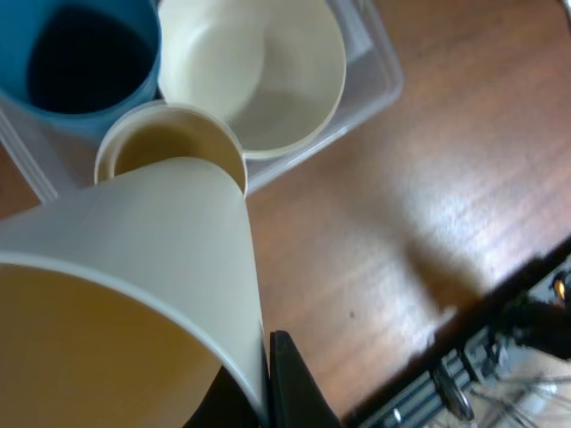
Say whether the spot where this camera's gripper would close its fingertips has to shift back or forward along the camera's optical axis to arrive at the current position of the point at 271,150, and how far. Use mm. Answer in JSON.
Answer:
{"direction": "forward", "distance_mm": 231}

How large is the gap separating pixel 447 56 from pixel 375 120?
5.23 inches

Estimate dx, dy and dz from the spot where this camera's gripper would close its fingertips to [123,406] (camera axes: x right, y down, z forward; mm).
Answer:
(-48, 29, 28)

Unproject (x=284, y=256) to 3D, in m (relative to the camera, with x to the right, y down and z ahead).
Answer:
(-0.001, 0.048, 0.438)

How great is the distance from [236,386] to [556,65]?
2.151ft

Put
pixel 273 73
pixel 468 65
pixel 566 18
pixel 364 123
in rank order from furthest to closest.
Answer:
pixel 566 18 → pixel 468 65 → pixel 364 123 → pixel 273 73

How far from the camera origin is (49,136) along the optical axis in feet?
1.178

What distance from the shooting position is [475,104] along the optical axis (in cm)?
50.7

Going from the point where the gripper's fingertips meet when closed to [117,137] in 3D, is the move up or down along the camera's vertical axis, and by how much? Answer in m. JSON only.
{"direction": "up", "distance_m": 0.079}

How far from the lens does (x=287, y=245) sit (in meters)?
0.439

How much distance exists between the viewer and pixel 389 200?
0.476 m

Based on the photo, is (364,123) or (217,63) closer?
(217,63)

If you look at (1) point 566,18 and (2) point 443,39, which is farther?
(1) point 566,18

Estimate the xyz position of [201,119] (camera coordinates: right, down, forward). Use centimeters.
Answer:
(-4.9, -5.5, 22.4)

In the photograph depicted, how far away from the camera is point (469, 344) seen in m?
0.489

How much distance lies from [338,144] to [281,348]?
393mm

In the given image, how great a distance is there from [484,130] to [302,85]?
0.274 metres

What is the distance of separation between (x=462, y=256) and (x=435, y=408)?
0.194 meters

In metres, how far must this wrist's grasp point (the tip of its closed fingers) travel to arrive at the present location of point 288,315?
0.356

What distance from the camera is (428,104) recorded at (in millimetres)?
487

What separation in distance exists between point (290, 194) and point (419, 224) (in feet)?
0.566

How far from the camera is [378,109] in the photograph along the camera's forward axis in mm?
466

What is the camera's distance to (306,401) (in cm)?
6.2

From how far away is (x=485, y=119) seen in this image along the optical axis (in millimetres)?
514

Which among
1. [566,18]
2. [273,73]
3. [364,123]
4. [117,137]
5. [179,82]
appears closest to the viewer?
[117,137]

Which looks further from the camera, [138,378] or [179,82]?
[179,82]

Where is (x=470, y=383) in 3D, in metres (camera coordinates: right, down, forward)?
(0.236, 0.217, 0.501)
